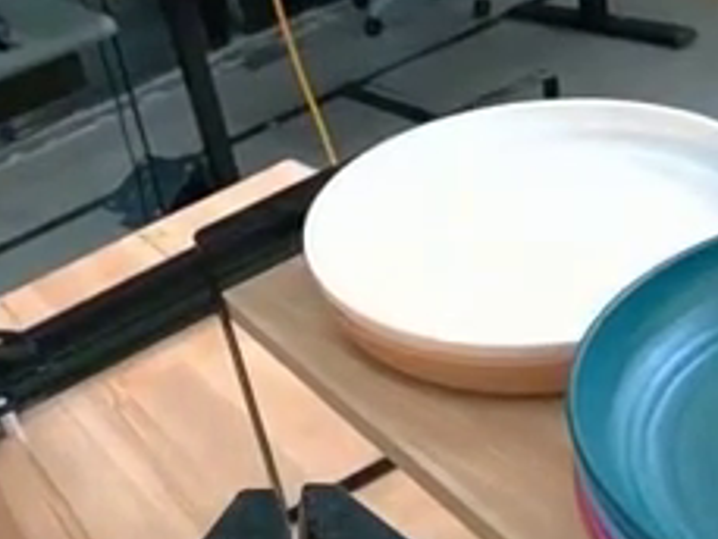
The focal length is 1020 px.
When point 587,380 and the salmon plate seen at 481,361 are compared by camera distance, the farther is the salmon plate seen at 481,361.
The depth at point 550,286 is 0.4 m.
A straight line from point 550,286 to point 506,95 would be 2.8 m long.
Point 195,86 sits 2.9 m from the camera.
The camera's distance to point 283,123 is greater than its distance to point 192,39 by 0.6 m.
The distance between the camera and point 506,95 comes out to 3.2 m.
Between the salmon plate seen at 481,361 and point 283,123, the distance is 3.0 m.
